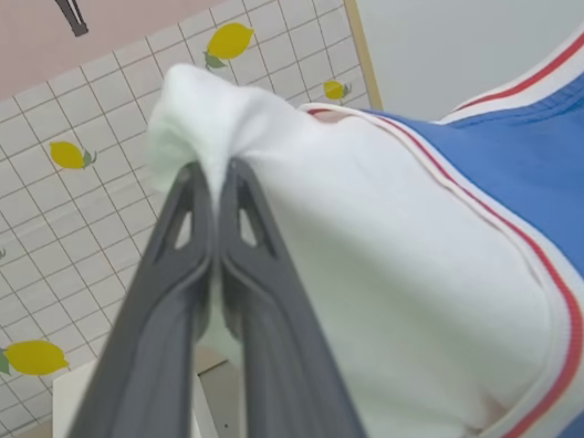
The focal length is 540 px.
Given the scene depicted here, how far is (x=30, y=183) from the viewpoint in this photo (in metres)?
0.723

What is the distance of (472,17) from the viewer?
1133 mm

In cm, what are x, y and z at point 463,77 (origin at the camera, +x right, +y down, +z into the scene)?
(36.3, -30.5, 119.4)

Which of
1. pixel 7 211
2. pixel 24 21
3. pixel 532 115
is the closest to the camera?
pixel 532 115

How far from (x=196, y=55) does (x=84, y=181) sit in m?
0.251

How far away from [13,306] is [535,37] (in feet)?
3.876

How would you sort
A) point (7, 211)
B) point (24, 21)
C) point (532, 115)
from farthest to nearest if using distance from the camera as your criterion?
point (7, 211), point (24, 21), point (532, 115)

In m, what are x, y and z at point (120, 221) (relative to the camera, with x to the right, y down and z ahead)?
(-0.267, 0.006, 0.812)

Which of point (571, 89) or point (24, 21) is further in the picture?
point (24, 21)

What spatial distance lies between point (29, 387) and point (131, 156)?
44.9 cm

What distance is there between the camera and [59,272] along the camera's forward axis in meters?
0.810

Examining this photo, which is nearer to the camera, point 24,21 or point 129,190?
point 24,21

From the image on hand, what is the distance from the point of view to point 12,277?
781 mm

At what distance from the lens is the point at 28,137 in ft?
2.268

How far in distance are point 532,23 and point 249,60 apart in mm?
742

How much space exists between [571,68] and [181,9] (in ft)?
1.846

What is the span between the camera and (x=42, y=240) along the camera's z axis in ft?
2.533

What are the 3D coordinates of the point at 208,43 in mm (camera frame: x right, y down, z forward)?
(-118, -252, 740)

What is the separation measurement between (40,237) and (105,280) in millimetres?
133

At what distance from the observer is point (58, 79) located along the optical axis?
0.672 m

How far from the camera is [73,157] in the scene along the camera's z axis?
2.405 ft

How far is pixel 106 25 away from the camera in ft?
2.190
